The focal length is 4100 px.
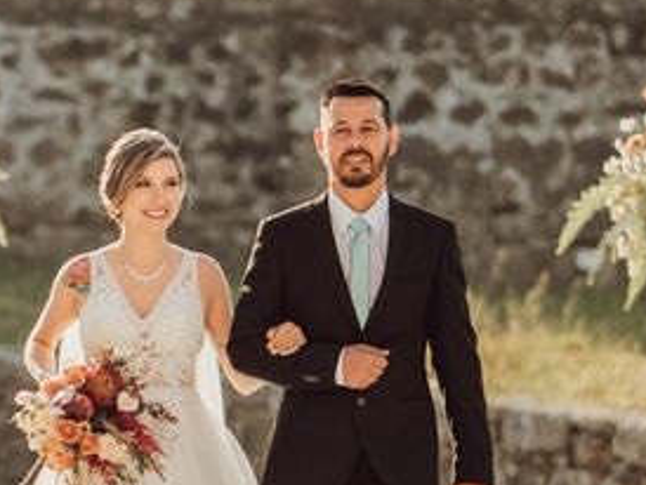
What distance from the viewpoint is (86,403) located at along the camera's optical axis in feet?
37.0

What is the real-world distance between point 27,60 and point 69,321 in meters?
14.7

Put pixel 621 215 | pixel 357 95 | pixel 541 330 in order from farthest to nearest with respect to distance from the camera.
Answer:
1. pixel 541 330
2. pixel 621 215
3. pixel 357 95

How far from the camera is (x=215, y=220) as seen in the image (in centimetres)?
2609

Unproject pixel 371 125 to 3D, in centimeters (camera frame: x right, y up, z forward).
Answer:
(13, 31, 1082)

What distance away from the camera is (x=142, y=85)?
2644 cm

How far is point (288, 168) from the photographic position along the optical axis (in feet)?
85.7

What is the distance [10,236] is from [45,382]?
1523 centimetres

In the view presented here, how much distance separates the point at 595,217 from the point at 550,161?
0.60 metres

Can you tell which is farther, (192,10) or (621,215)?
(192,10)

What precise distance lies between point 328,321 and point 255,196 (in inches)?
597

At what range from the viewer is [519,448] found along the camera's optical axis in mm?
20996

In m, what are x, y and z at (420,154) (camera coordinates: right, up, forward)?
(0.62, 0.56, 26.04)

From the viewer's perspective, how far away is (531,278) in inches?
1015

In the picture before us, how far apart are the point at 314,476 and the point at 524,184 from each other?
49.7 ft

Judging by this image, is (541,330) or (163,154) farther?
(541,330)

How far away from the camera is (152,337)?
11830 millimetres

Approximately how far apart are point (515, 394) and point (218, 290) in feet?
31.6

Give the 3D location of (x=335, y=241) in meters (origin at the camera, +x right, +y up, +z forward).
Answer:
(0.03, 0.00, 10.98)

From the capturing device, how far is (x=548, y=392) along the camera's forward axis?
70.0 ft

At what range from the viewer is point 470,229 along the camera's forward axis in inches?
1019

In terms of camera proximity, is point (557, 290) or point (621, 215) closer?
point (621, 215)

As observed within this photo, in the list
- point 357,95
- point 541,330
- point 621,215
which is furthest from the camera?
point 541,330
